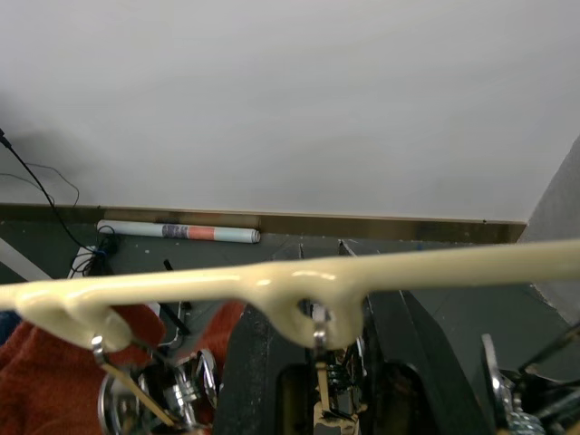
depth from camera for point [222, 227]
[centimeters] Tell me briefly.
113.2 centimeters from the camera.

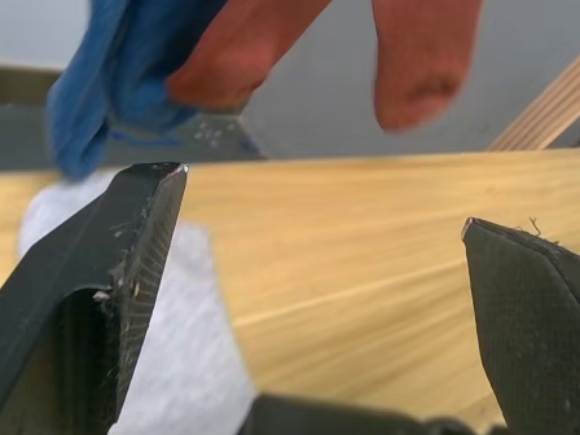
depth from camera for point [381, 386]
[centimeters] Tell me briefly.
28.0 centimeters from the camera.

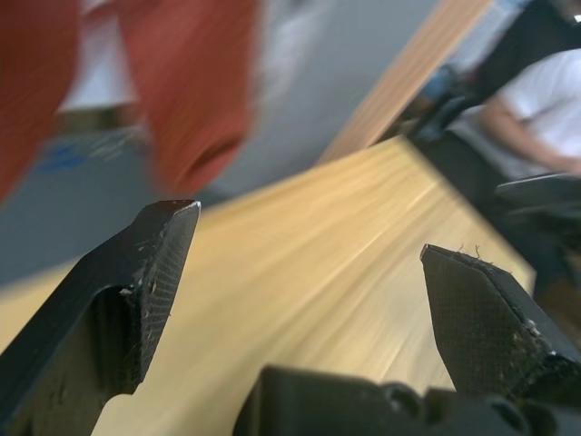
depth from camera for point [327, 359]
[centimeters] Tell me briefly.
26.0 centimeters from the camera.

